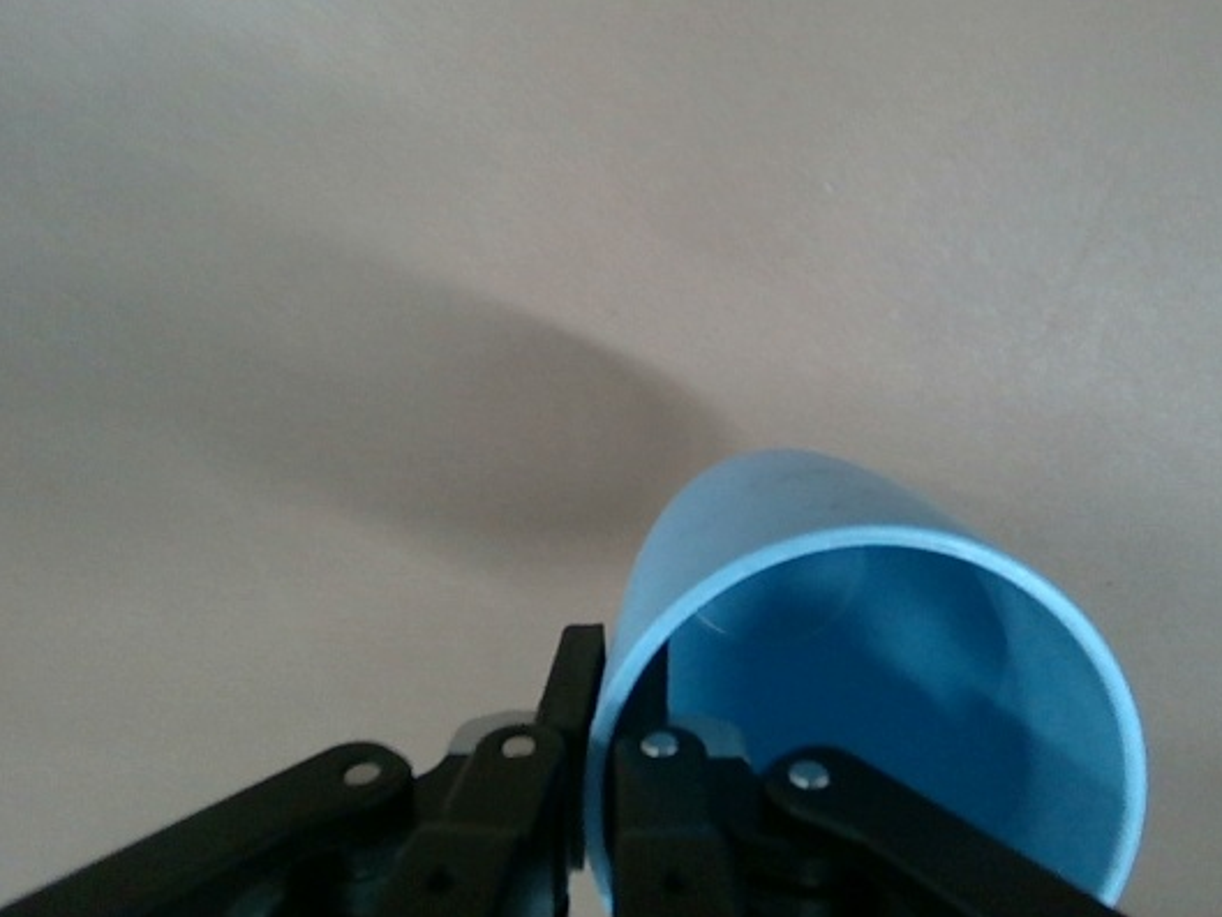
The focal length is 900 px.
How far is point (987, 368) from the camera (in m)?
0.273
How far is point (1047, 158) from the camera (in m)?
0.262
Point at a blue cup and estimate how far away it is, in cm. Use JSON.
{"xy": [828, 610], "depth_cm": 23.6}
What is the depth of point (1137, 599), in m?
0.287
